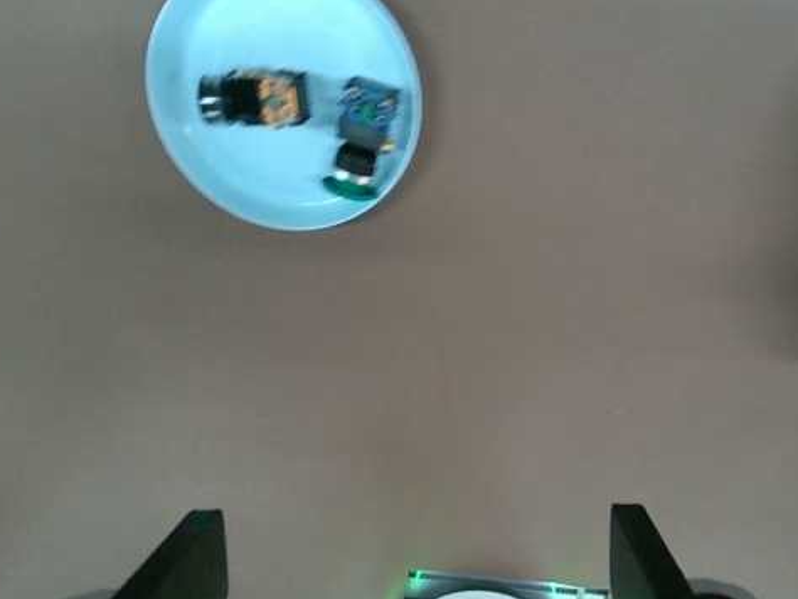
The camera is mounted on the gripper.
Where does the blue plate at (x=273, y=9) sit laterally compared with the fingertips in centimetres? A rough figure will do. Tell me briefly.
About 11 cm left, I think.
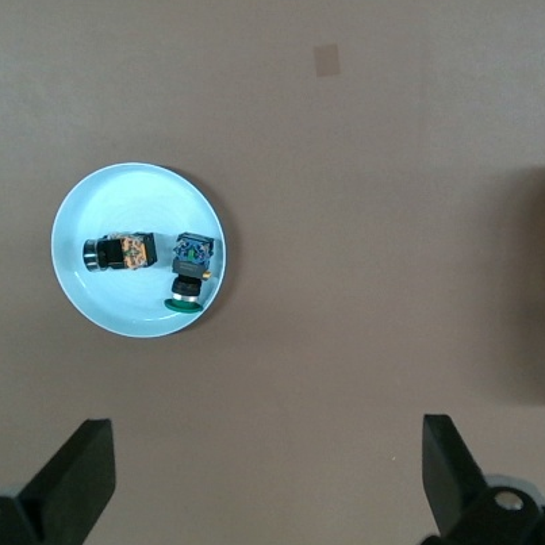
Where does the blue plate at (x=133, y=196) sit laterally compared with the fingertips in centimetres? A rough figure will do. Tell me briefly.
About 17 cm left, I think.
